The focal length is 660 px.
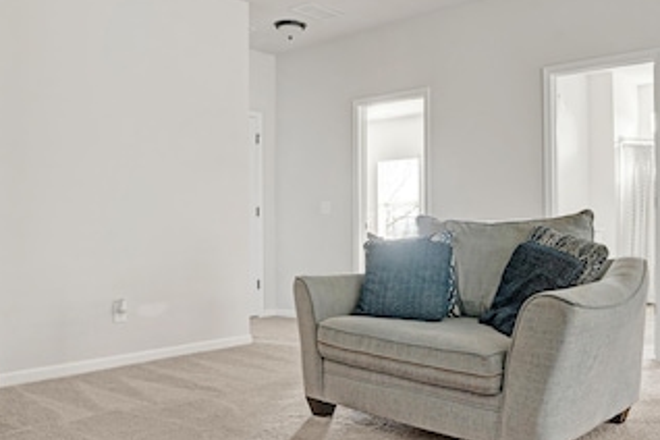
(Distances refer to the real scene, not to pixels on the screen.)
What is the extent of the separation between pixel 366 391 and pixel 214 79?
2998 millimetres

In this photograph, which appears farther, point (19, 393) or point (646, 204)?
point (646, 204)

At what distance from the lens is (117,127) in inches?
178

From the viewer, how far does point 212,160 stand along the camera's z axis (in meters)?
5.04

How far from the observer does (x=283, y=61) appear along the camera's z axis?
671 centimetres

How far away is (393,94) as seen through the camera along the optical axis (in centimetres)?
571

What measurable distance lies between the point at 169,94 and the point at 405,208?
5.41 meters

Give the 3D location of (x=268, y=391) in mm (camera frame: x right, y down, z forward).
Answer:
(-318, 935, 3668)

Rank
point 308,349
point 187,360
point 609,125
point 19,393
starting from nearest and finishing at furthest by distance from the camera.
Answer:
point 308,349 → point 19,393 → point 187,360 → point 609,125

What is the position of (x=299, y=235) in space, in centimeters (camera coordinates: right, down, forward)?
(-27, 15, 651)

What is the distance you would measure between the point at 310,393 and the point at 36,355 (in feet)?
6.32

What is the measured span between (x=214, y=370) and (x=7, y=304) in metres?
1.23

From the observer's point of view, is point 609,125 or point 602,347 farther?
point 609,125

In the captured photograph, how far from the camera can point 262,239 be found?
261 inches

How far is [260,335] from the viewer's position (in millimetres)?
5570

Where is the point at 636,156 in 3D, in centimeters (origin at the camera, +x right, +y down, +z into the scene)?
(359, -74, 739)

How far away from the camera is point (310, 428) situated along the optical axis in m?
2.96

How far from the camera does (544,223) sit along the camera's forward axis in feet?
10.3

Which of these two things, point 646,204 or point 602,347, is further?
point 646,204

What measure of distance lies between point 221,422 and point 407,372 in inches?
38.4

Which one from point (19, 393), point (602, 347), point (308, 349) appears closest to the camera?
point (602, 347)

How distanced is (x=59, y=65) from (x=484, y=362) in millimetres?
3228

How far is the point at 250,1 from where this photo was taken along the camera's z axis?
521 centimetres
